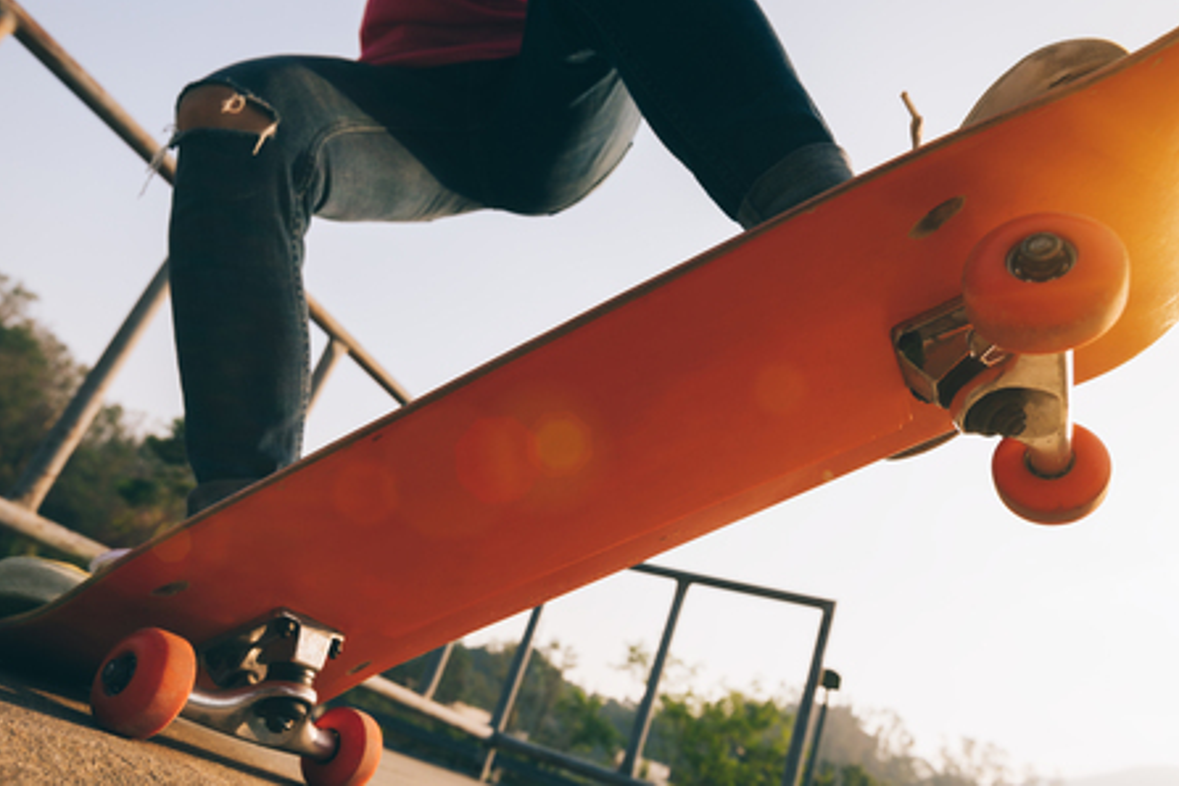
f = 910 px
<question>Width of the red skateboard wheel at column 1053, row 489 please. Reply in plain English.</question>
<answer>roughly 5.0 centimetres</answer>
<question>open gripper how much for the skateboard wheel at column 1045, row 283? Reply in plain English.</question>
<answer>roughly 5.7 centimetres</answer>
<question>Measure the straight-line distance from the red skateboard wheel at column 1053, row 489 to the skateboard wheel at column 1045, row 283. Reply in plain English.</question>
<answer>My estimate is 12.5 centimetres.</answer>
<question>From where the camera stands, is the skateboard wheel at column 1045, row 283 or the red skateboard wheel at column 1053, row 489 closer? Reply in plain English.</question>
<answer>Looks like the skateboard wheel.</answer>
